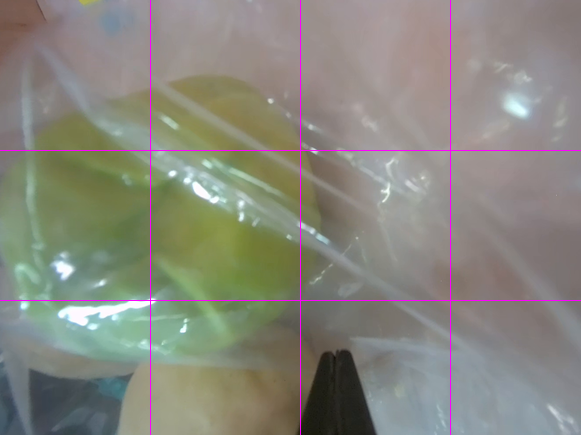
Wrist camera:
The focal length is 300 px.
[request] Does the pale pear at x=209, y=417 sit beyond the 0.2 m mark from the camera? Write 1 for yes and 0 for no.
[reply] 0
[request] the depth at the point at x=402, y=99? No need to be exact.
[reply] 0.07 m
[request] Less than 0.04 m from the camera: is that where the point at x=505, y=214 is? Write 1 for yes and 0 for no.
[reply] 0
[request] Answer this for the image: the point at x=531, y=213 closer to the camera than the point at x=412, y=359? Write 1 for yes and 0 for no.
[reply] 1
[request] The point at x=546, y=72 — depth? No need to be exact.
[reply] 0.05 m
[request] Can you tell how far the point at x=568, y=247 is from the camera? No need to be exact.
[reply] 0.06 m
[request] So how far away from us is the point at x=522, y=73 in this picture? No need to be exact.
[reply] 0.06 m
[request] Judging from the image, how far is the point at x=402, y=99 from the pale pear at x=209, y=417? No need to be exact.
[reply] 0.10 m
